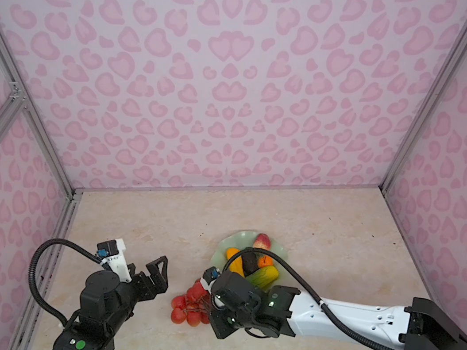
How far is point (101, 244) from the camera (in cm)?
64.9
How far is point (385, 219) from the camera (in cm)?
115.5
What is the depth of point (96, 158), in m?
1.17
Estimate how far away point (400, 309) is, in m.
0.48
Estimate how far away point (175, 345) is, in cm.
87.1
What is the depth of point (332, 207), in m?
1.19
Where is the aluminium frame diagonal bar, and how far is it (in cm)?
(14, 100), 91.4 cm
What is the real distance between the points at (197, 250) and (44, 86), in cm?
66.3
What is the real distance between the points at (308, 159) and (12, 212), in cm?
96.1
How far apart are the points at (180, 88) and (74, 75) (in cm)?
29.9
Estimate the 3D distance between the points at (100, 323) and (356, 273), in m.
0.78
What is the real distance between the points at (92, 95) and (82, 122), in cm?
10.7
